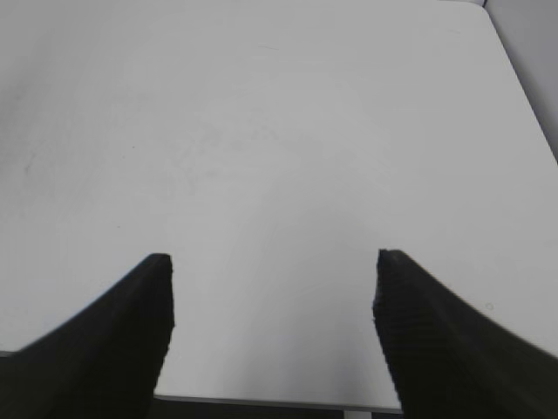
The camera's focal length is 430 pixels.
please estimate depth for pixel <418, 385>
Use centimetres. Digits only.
9.3
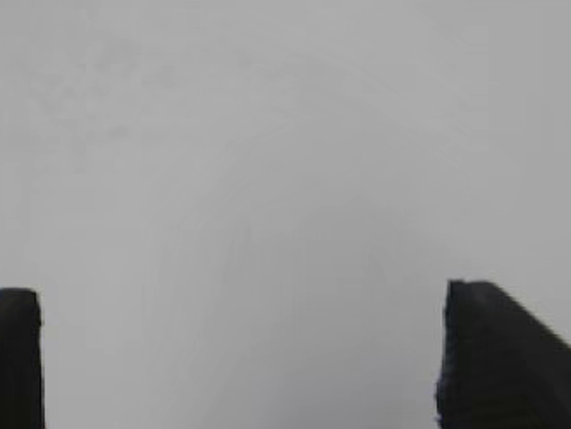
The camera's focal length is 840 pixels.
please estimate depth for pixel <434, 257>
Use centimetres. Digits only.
41.4
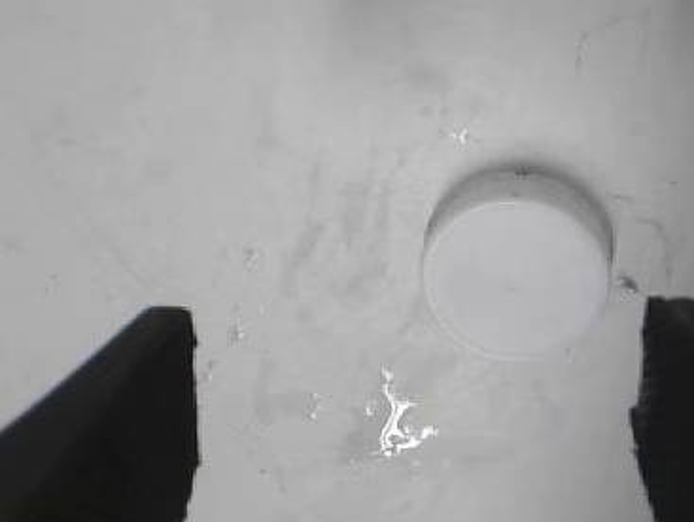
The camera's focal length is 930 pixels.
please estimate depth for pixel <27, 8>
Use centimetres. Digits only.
19.5
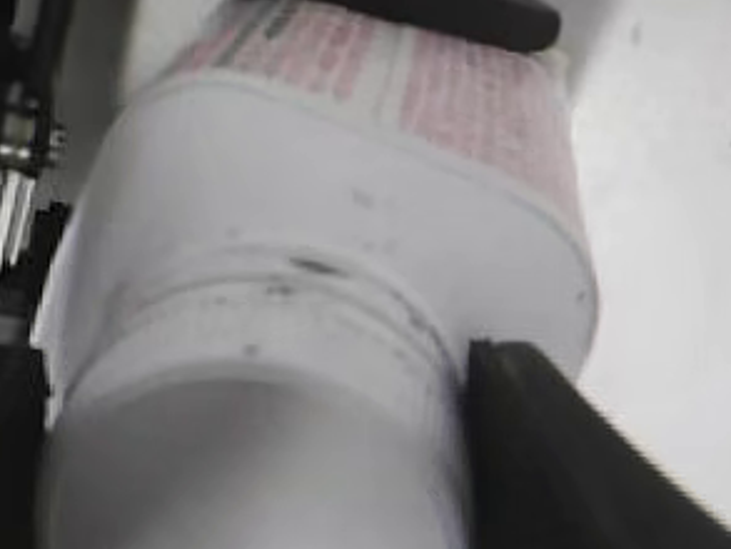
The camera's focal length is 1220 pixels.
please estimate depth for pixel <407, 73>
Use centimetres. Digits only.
14.1
